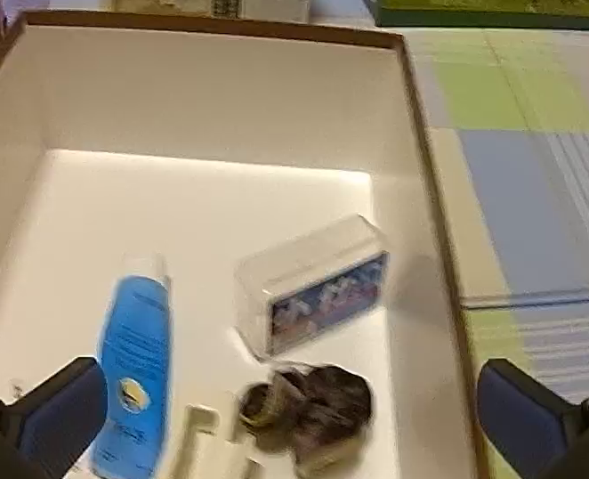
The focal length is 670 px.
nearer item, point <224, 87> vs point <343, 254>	point <343, 254>
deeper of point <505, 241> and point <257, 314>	point <505, 241>
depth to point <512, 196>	0.478 m
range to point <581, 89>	0.586 m
